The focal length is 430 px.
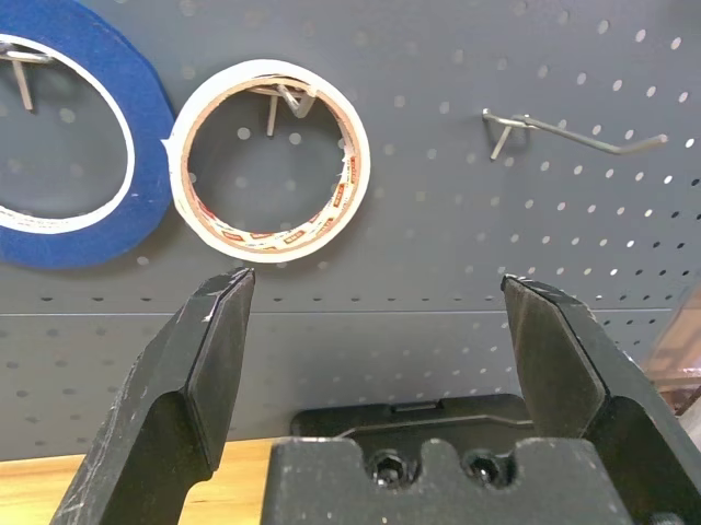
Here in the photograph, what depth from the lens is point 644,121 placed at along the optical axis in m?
0.257

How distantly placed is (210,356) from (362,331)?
206mm

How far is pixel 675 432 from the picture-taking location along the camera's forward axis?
7.0 cm

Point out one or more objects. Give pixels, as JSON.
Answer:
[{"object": "empty wire hook", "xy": [570, 133]}]

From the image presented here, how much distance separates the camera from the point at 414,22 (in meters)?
0.201

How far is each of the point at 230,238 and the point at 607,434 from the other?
16.6 cm

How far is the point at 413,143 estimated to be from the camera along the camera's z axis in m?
0.231

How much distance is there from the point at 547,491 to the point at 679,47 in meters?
0.282

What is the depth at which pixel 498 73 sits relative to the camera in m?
0.222

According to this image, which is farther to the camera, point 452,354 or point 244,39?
point 452,354

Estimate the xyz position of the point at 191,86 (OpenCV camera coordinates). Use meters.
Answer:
(-0.069, -0.077, 0.193)

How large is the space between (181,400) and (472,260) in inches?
9.15

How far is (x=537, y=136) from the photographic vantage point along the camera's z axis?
0.245m

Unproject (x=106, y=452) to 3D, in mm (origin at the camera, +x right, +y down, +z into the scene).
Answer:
(-37, 30, 66)

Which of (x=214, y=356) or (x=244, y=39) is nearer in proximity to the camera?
(x=214, y=356)

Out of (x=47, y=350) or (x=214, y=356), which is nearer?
(x=214, y=356)

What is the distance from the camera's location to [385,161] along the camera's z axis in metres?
0.232

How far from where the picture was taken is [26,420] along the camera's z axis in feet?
0.874
